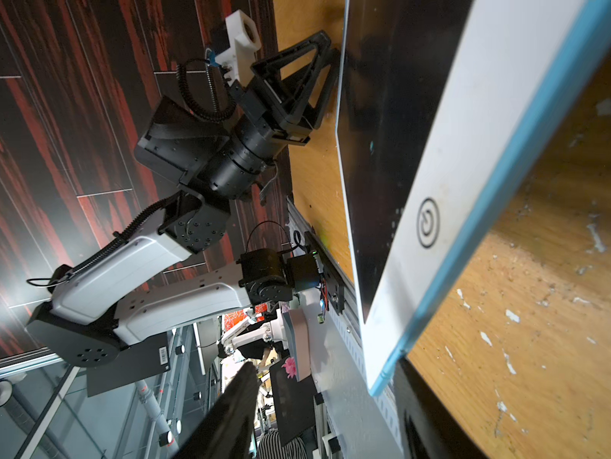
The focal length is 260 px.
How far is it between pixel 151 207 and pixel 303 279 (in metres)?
0.25

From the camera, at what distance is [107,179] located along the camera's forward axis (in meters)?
0.60

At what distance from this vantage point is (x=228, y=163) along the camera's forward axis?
29.9cm

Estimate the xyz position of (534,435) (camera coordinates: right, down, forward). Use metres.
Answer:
(0.129, 0.108, 0.140)

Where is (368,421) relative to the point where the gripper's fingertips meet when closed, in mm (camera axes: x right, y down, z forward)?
(92, 220, 290)

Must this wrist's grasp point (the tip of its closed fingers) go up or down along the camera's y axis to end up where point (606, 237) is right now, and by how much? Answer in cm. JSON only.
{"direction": "up", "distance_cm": 4.7}

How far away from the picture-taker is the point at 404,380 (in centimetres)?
8.6

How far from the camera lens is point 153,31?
54.0cm

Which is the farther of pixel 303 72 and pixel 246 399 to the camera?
pixel 303 72

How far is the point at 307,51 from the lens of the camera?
249 mm

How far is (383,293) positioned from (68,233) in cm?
77.7

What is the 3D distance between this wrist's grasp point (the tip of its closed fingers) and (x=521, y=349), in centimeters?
12.4

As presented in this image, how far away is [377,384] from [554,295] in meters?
0.10

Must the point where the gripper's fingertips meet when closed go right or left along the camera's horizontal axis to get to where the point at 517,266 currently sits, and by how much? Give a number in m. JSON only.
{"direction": "right", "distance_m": 0.109}

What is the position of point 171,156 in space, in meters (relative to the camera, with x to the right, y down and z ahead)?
(-0.141, -0.072, 0.276)

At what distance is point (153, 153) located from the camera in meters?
0.27

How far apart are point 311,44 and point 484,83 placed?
0.799 feet

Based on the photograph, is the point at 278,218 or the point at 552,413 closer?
the point at 552,413

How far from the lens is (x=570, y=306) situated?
11.3cm

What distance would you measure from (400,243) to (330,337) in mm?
468

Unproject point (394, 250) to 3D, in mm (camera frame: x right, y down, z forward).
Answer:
(33, 7, 94)

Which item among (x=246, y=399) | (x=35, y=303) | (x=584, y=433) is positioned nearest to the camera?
(x=246, y=399)

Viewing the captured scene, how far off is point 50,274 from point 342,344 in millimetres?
710

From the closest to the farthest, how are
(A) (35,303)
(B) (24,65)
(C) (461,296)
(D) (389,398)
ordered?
(C) (461,296), (D) (389,398), (B) (24,65), (A) (35,303)

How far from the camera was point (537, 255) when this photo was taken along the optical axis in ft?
0.40

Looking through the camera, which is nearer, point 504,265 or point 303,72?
point 504,265

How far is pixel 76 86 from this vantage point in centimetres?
53.5
